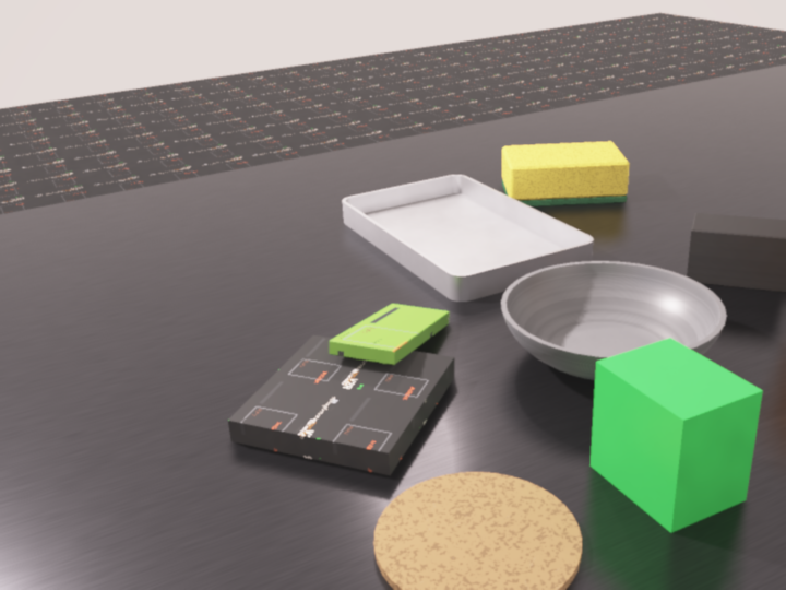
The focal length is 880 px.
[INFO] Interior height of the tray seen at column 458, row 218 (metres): 0.017
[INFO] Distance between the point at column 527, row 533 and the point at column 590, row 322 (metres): 0.207
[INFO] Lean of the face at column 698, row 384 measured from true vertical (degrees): 90
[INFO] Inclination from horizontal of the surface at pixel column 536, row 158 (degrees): 0
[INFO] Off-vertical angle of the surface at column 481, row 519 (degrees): 90
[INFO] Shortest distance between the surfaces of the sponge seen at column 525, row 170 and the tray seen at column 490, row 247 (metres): 0.017
